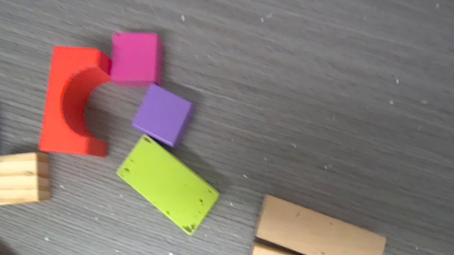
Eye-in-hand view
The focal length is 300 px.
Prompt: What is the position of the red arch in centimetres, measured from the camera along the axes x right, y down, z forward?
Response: [-9.6, -2.5, 18.7]

